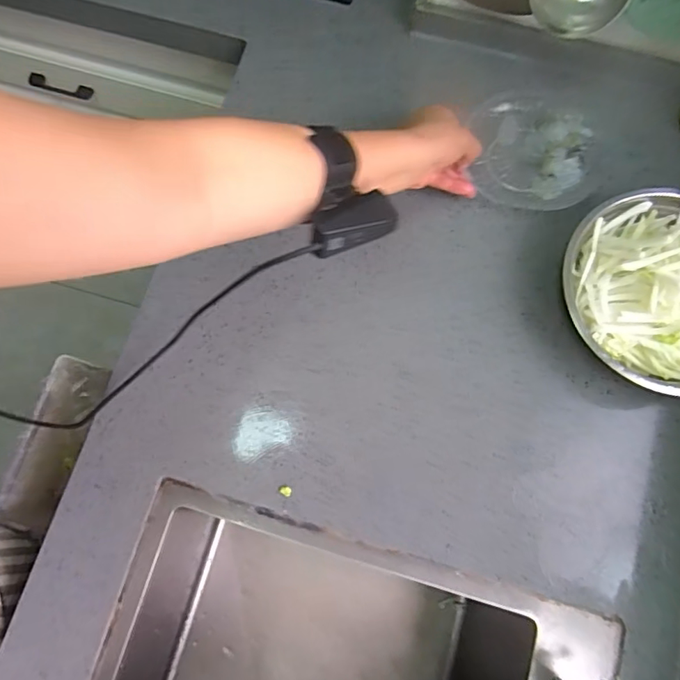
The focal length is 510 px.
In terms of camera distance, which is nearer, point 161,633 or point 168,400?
point 168,400

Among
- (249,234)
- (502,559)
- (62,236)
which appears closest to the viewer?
(62,236)

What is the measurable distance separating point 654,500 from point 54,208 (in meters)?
0.536

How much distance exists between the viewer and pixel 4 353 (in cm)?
118.7

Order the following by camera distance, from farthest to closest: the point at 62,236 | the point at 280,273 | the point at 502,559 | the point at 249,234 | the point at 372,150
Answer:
the point at 280,273
the point at 502,559
the point at 372,150
the point at 249,234
the point at 62,236

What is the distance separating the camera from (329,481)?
1.586 ft

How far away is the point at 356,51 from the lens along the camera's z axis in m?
0.596

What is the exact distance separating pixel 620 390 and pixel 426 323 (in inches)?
7.95

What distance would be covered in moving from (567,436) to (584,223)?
0.207 metres

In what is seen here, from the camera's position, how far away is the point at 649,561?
0.463 metres

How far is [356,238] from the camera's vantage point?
0.392 metres

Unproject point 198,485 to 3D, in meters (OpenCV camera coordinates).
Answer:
(-0.135, 0.139, 0.480)

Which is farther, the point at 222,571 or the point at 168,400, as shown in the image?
the point at 222,571

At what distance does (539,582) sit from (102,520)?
1.333 feet

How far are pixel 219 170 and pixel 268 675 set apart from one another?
1.889ft

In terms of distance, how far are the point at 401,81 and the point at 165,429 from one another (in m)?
0.463

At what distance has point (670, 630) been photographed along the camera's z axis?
44.4 cm

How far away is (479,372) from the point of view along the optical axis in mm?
506

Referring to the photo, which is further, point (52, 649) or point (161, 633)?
point (161, 633)

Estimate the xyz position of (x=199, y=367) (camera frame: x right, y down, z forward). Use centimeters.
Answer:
(-14.1, 2.8, 50.5)

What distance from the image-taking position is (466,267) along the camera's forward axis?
536mm

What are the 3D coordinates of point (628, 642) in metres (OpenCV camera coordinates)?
(0.255, 0.268, 0.446)

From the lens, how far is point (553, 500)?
479 mm
